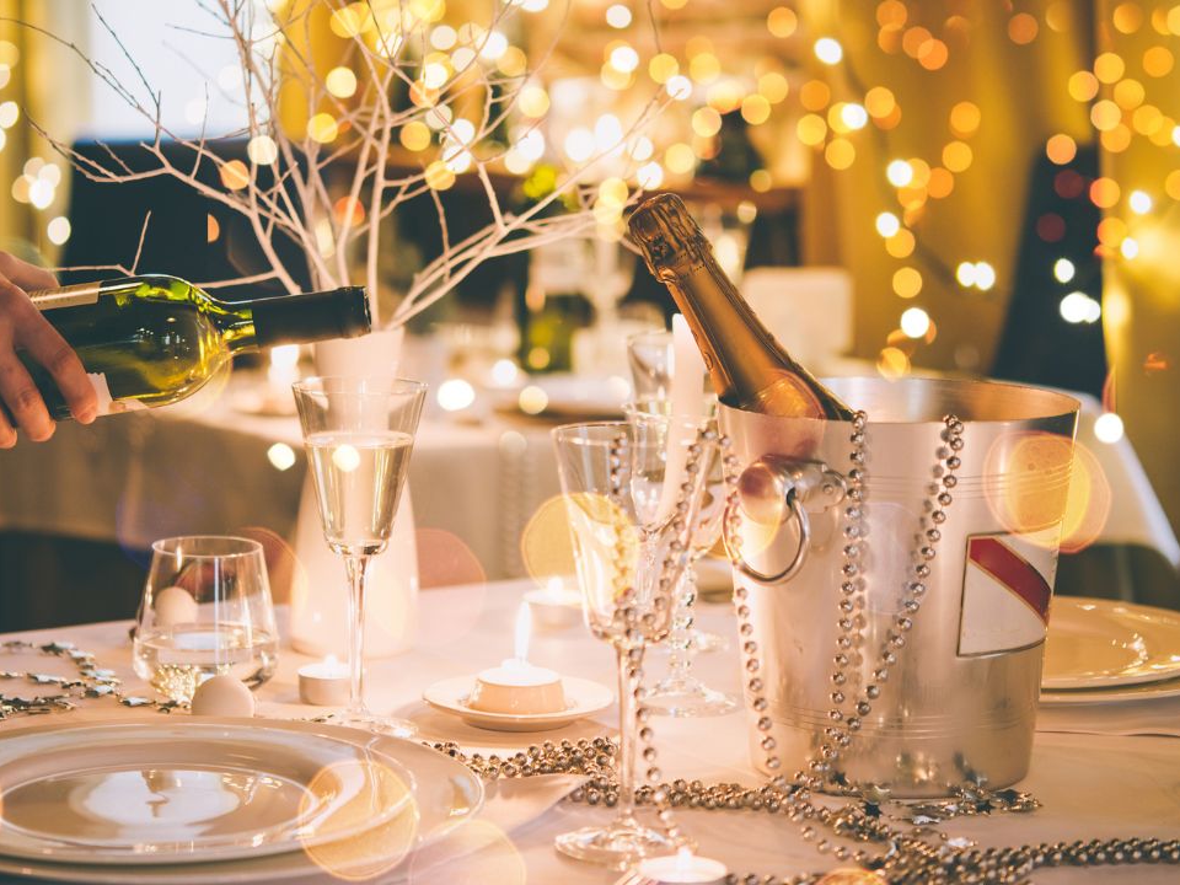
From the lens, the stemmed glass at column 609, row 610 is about 39.0 in away.
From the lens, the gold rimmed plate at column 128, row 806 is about 38.2 in away.
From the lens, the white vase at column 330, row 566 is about 52.9 in away.
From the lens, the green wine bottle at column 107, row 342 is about 51.2 in away.
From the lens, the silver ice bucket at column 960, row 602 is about 39.6 in away.
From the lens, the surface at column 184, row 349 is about 51.3 in away.
